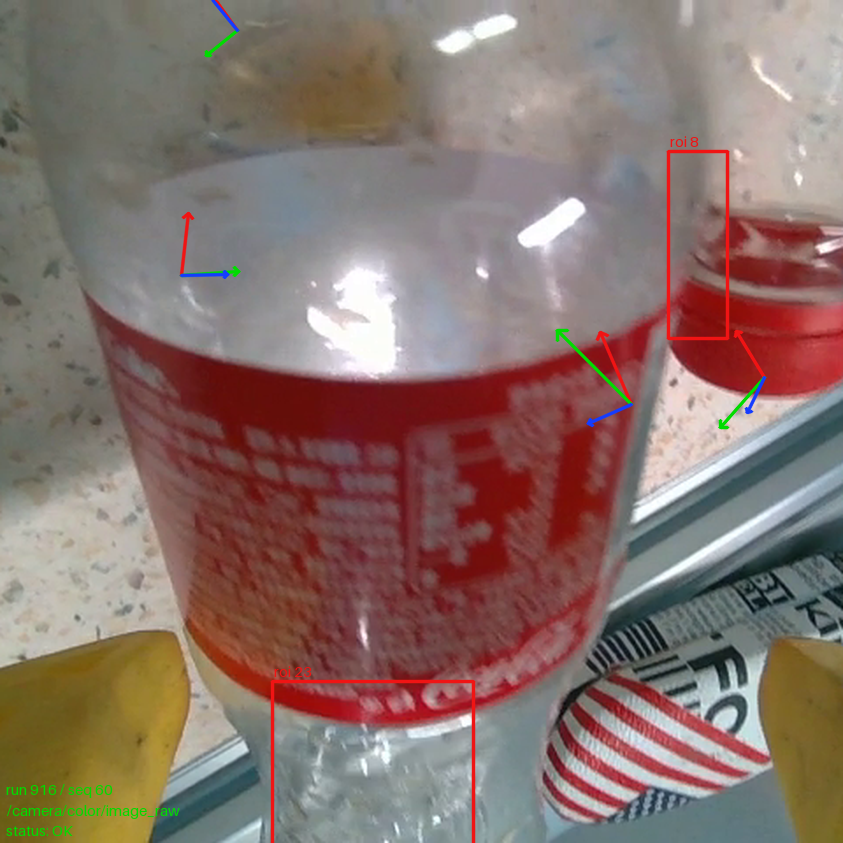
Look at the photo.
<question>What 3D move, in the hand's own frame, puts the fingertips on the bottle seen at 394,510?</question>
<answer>Left by 7 millimetres, then up by 40 millimetres, then back by 20 millimetres</answer>
